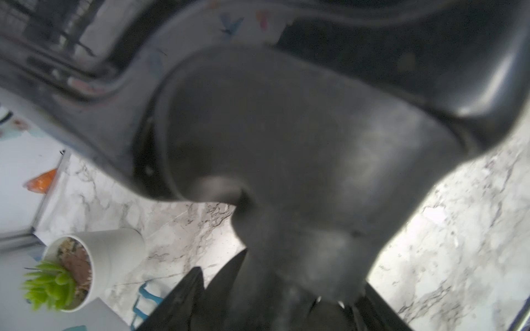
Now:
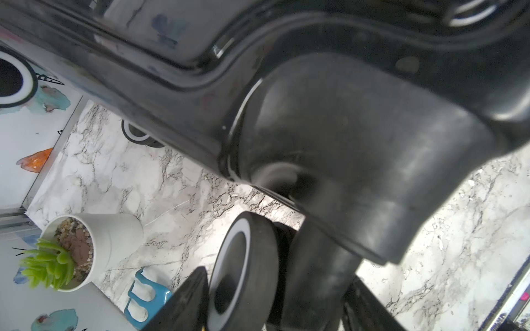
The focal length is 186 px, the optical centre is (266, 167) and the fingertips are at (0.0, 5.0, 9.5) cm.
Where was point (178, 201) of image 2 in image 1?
[177, 212]
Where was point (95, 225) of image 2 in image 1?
[93, 243]
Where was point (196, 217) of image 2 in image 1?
[195, 227]
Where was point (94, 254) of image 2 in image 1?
[93, 273]
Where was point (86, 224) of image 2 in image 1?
[84, 243]
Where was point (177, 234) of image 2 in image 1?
[178, 245]
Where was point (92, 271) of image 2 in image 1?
[92, 289]
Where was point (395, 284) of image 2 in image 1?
[408, 287]
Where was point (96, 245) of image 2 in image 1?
[95, 263]
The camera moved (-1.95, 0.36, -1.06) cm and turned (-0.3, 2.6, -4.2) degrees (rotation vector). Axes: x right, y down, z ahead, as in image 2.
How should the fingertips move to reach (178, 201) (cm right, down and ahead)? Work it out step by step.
Same point in image 1: (177, 212)
Lens distortion: small
Corrected for the turn = (177, 212) rotated by (0.3, -2.6, 4.2) degrees = (163, 205)
Shift in x = 163 - 178 = -15 px
Pixels from centre = 163 - 266 = -103 px
Depth = (focal length * move right - pixels from centre * move ahead) / shift = (186 * (-1.95) - (-103) * (-1.06)) / (-15) = (-362.7 - 109.18) / (-15) = -471.88 / (-15) = 31.5 cm
Right of the camera: about -14.9 cm
Down from the camera: about 5.3 cm
From the fingertips = (right, down, depth) - fingertips = (-14.9, 5.3, 31.5) - (0.0, 5.0, 9.5) = (-14.9, 0.3, 22.0) cm
Between the fingers? no
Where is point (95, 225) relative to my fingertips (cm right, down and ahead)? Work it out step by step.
Same point in image 1: (93, 243)
Lens distortion: small
Corrected for the turn = (93, 243) rotated by (0.3, -2.6, 4.2) degrees = (72, 232)
Shift in x = 72 - 95 = -23 px
Pixels from centre = 72 - 266 = -194 px
Depth = (focal length * move right - pixels from centre * move ahead) / shift = (186 * (-1.95) - (-194) * (-1.06)) / (-23) = (-362.7 - 205.64) / (-23) = -568.34 / (-23) = 24.7 cm
Right of the camera: about -22.9 cm
Down from the camera: about 7.2 cm
From the fingertips = (right, down, depth) - fingertips = (-22.9, 7.2, 24.7) - (0.0, 5.0, 9.5) = (-22.9, 2.2, 15.2) cm
Between the fingers? no
